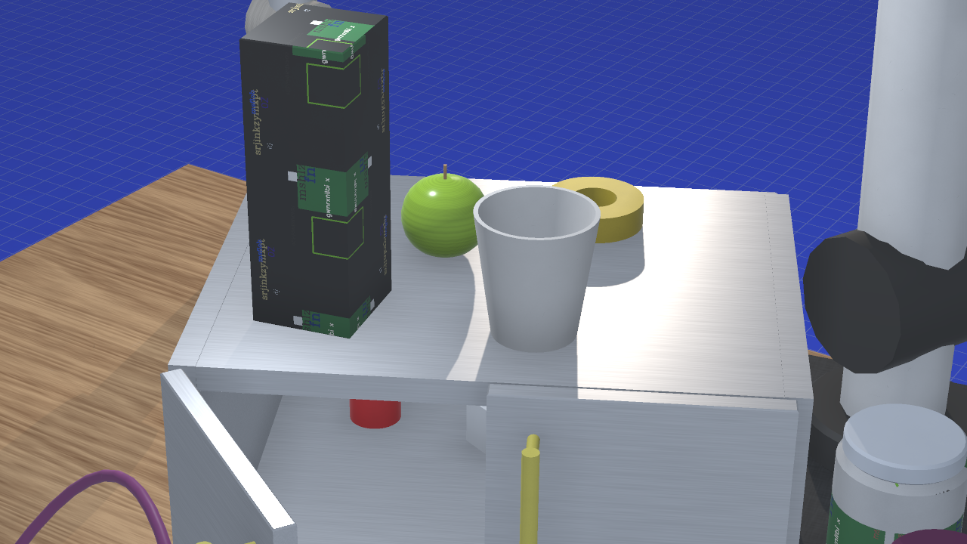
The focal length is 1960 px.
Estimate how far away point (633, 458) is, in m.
1.190
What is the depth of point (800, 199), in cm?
393.7
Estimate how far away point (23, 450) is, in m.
1.481
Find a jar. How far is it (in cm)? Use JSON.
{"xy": [897, 475], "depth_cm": 127.6}
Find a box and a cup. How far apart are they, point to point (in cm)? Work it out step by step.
Box: pixel (317, 167), depth ≈ 118.8 cm
Cup: pixel (536, 268), depth ≈ 118.7 cm
Offset across the image ≈ 14.6 cm
Depth offset = 118.8 - 118.7 = 0.1 cm
Total distance = sqrt(offset across the image^2 + depth offset^2) = sqrt(14.6^2 + 0.1^2) = 14.6 cm
